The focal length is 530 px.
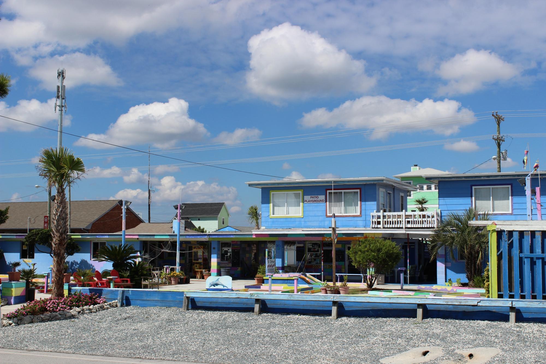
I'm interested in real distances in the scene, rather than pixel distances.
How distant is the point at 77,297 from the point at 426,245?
2131 centimetres

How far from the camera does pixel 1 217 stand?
2802 centimetres

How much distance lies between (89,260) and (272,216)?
14.2m

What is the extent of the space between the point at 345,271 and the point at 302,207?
4.48m

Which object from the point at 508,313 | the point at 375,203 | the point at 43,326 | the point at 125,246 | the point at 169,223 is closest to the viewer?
the point at 508,313

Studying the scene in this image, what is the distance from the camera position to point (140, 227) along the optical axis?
39094 millimetres

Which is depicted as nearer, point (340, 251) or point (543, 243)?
point (543, 243)

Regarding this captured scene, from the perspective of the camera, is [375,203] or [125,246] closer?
[125,246]

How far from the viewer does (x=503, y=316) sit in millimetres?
11633

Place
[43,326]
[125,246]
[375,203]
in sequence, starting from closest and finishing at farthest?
[43,326], [125,246], [375,203]

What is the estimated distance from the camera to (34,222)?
47.6m

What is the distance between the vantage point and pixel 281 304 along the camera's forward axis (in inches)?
536

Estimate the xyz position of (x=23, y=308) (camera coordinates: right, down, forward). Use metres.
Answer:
(-6.94, 3.53, 14.75)

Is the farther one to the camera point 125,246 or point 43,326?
point 125,246

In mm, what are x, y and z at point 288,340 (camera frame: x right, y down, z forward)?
(335, 3383, 11320)

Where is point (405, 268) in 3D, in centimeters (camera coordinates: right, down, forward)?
(695, 454, 2777)

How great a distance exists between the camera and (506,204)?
25.5 meters

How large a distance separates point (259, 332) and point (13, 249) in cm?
3213

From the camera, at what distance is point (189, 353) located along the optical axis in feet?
35.4

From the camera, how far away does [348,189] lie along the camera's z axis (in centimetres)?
2902

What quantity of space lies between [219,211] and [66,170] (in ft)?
190

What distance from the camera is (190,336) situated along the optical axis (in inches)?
475

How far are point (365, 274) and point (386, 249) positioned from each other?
6.73 feet
